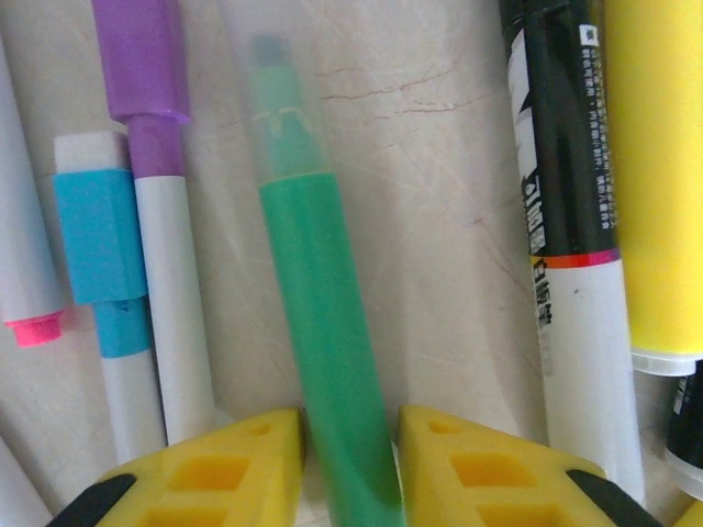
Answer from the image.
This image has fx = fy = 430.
**Question:** Estimate the true distance between the blue cap seen at [99, 235] and the purple cap seen at [141, 54]. In cm, please.
**Answer:** Somewhere around 3.3 cm.

**Question:** What's the range from the camera to the black marker seen at [560, 166] (cm)?
**Answer:** Maybe 7.5 cm.

**Question:** Let me know the depth of the yellow pen seen at [657, 166]. In cm, please.
**Answer:** 7.7 cm.

**Question:** What is the distance between the camera and the surface at [640, 200] (cm)?
**Answer:** The camera is 7.9 cm from the surface at [640, 200].

**Question:** Say the depth of the green pen seen at [317, 331]. In cm, please.
**Answer:** About 7.7 cm from the camera.

**Question:** Compute the depth of the purple cap seen at [141, 54] in camera coordinates. In cm, please.
**Answer:** 7.5 cm, roughly.

**Question:** what is distance between the black marker seen at [560, 166] and the green pen seen at [317, 331]
In cm, please.
**Answer:** 5.1 cm

**Question:** Depth estimate for the blue cap seen at [99, 235], please. In cm, please.
**Answer:** Estimated at 7.8 cm.

